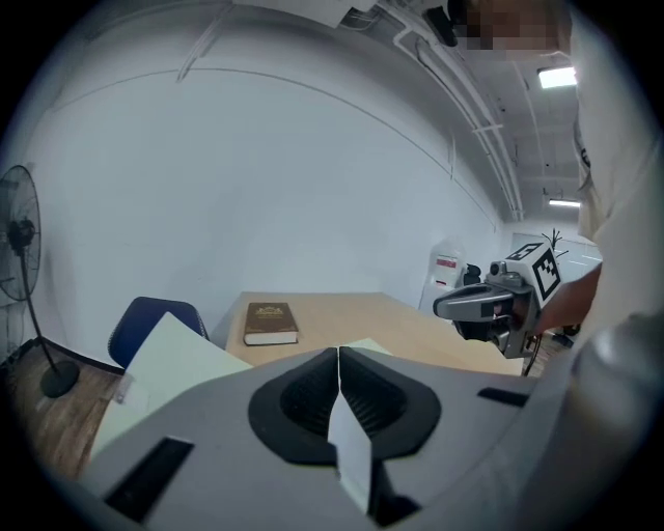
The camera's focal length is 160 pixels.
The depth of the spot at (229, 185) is 68 centimeters.
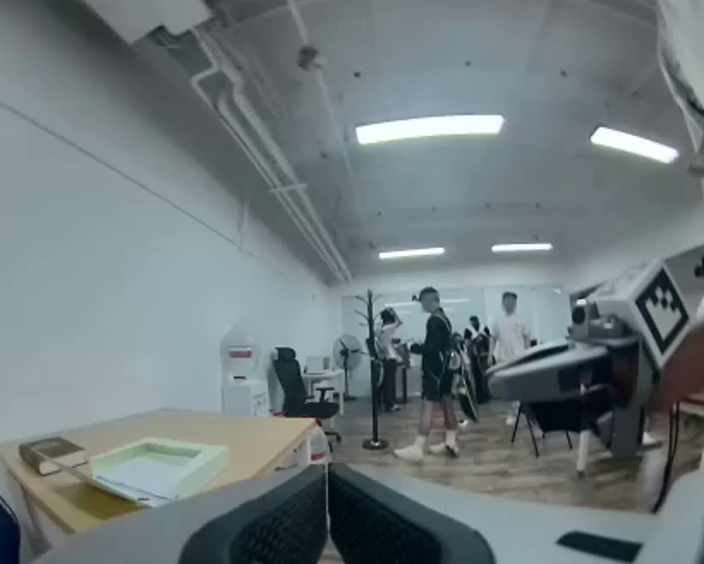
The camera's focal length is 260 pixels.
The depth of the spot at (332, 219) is 515 centimeters.
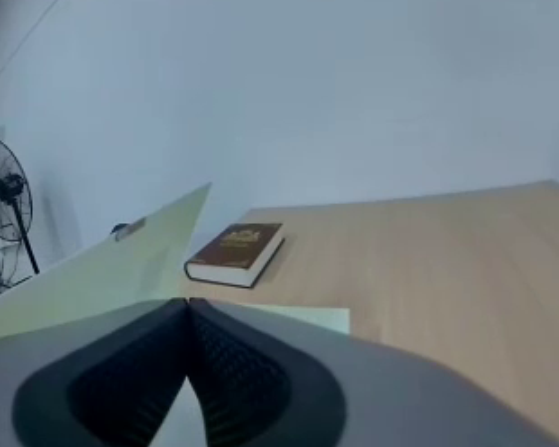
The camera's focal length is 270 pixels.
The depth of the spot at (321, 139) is 89 centimeters.
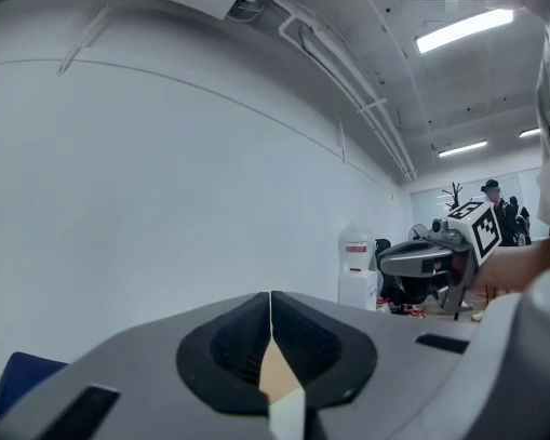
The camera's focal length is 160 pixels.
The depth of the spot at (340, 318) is 7 centimeters.
